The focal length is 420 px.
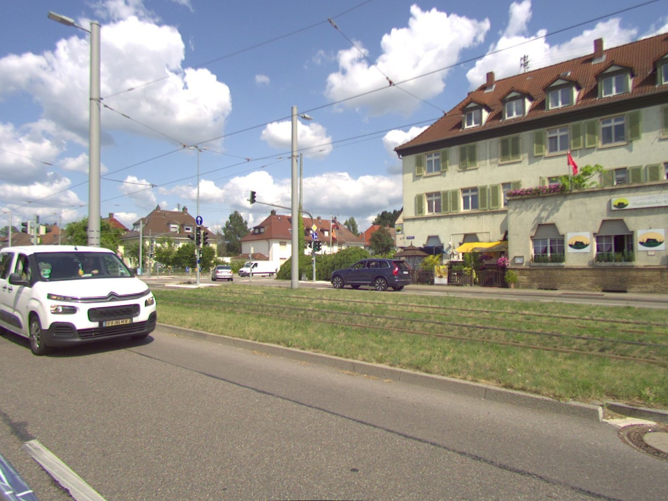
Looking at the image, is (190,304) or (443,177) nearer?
(190,304)

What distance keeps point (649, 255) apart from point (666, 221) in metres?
1.63

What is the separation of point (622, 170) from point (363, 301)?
19624mm

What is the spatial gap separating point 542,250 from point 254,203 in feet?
58.7

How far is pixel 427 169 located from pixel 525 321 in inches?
968

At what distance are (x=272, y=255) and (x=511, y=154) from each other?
50.9 meters

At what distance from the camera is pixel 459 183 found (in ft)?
99.4

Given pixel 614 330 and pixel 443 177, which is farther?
pixel 443 177

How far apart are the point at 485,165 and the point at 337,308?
21356mm

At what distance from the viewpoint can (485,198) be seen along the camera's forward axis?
29.0 m

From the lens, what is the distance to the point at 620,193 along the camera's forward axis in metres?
20.5

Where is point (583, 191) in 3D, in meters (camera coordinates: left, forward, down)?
(-12.62, 21.49, -2.89)

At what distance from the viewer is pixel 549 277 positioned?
22.4 meters

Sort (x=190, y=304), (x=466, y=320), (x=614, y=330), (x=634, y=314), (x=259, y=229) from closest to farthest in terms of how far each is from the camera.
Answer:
(x=614, y=330), (x=466, y=320), (x=634, y=314), (x=190, y=304), (x=259, y=229)

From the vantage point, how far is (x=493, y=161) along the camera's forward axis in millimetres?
28809

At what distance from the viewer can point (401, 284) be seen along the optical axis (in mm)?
21777

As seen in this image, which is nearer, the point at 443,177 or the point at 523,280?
the point at 523,280

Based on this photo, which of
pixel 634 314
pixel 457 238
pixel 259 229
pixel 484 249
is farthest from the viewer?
pixel 259 229

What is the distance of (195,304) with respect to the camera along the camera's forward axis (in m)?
13.7

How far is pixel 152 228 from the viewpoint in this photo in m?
67.9

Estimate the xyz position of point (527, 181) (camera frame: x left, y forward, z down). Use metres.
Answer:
(-12.51, 27.42, -4.33)

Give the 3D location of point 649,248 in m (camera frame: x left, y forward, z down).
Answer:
(-14.62, 19.78, -0.08)

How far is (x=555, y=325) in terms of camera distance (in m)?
8.71
